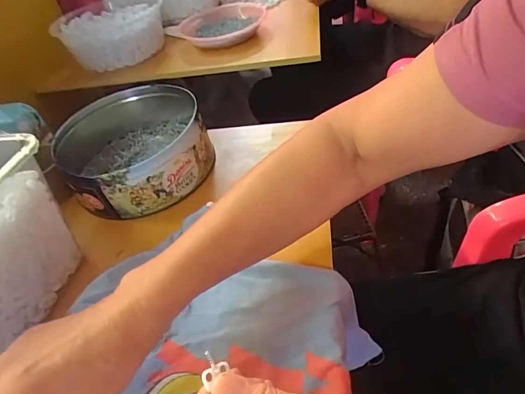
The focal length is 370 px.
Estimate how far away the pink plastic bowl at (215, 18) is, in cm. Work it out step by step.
Opposite edges: (182, 36), (265, 9)
Physical size ≈ 20.1 cm
Apparent size = √((265 - 182)² + (36 - 9)²) = 87 px
Depth = focal length · physical size / apparent size = 370 · 20.1 / 87 = 85.5 cm
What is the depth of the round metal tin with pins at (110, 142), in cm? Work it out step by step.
Opposite edges: (64, 179), (205, 127)
Physical size ≈ 20.3 cm
Apparent size = √((205 - 64)² + (179 - 127)²) = 150 px
Depth = focal length · physical size / apparent size = 370 · 20.3 / 150 = 50.1 cm
